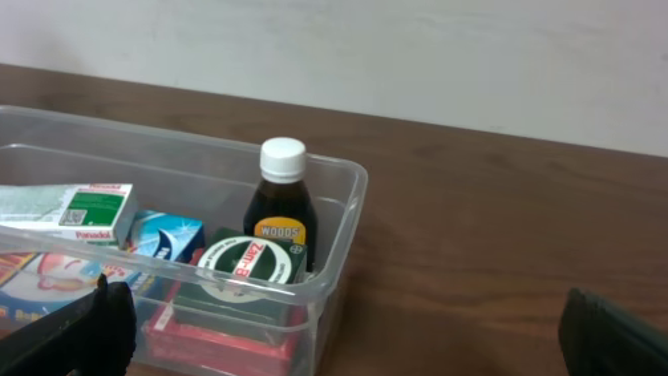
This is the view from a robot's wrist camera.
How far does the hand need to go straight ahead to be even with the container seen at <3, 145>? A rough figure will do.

25 cm

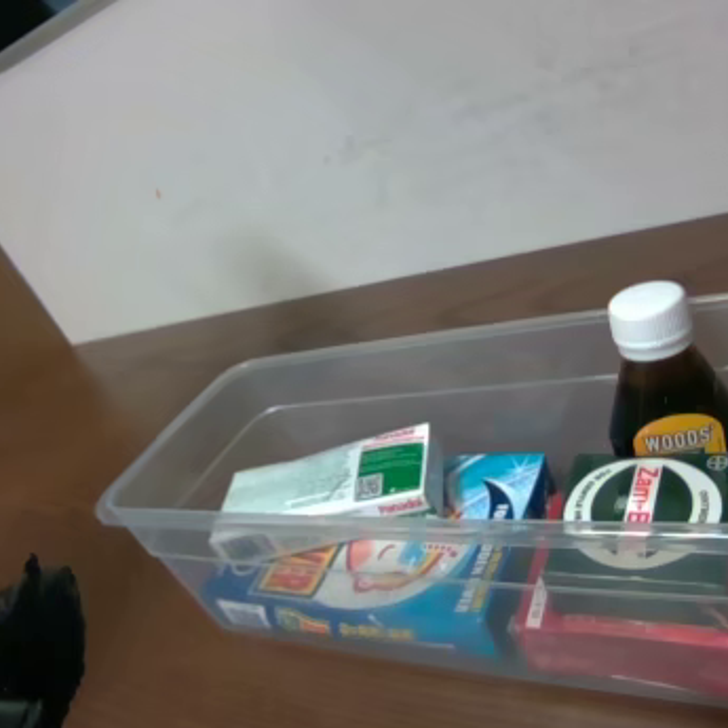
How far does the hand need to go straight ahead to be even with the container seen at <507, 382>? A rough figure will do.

24 cm

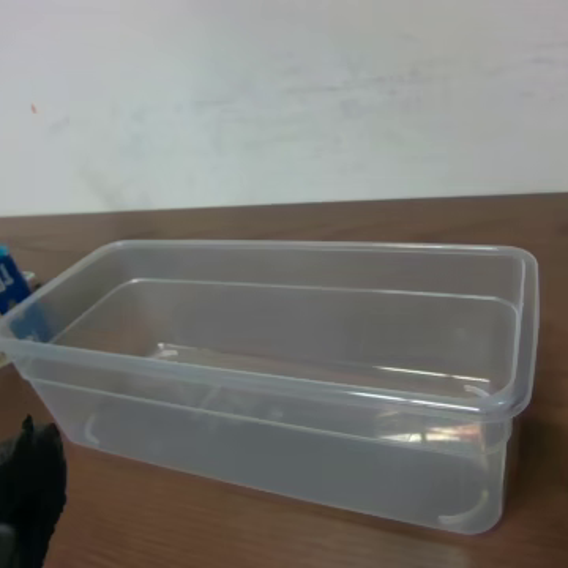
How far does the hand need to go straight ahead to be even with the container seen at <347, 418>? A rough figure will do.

11 cm

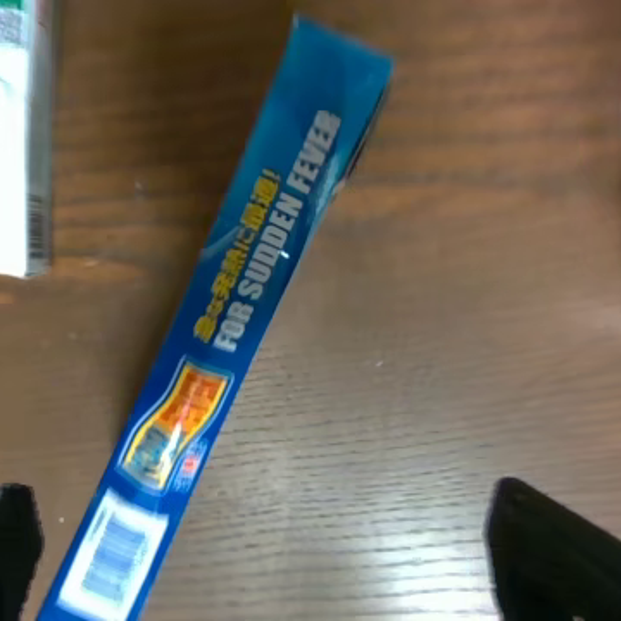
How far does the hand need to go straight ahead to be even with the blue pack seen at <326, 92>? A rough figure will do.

6 cm

